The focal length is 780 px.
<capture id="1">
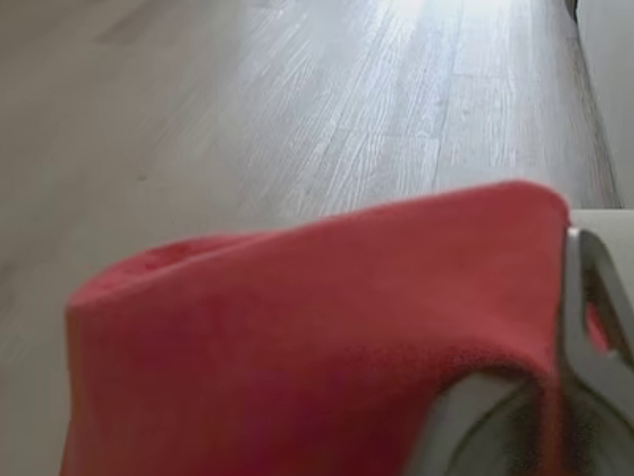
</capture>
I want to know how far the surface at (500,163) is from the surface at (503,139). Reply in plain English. The estimated distance from the surface at (503,139) to the surface at (500,163) is 0.09 m.
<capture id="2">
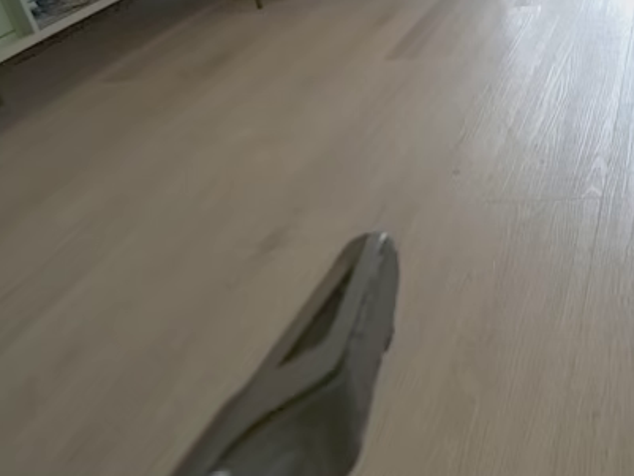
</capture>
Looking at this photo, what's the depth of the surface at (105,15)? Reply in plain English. Relative to the camera, the surface at (105,15) sits at a depth of 2.83 m.
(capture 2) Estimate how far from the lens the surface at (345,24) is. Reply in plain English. Seen from the camera, the surface at (345,24) lies at a depth of 2.10 m.
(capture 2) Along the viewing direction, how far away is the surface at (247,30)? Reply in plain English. Judging by eye, the surface at (247,30) is 2.29 m from the camera.
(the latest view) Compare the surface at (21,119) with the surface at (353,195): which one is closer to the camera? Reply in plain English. Looking at the surface at (21,119) and the surface at (353,195), the camera sits closer to the surface at (353,195).
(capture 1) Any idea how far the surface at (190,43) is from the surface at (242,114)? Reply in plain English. The 3D distance between the surface at (190,43) and the surface at (242,114) comes to 0.39 m.
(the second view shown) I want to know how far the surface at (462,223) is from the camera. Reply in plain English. Looking through the camera, the surface at (462,223) is about 1.12 m away.
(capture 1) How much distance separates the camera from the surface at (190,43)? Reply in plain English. The camera's distance to the surface at (190,43) comes out to 1.79 m.
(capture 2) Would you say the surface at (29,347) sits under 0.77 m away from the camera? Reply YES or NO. NO
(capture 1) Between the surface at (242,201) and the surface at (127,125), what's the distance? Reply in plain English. The actual distance between the surface at (242,201) and the surface at (127,125) is close to 0.33 m.
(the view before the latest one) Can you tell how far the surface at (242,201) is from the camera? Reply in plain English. The camera depth at the surface at (242,201) is 1.23 m.
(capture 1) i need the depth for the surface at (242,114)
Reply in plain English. Looking through the camera, the surface at (242,114) is about 1.49 m away.
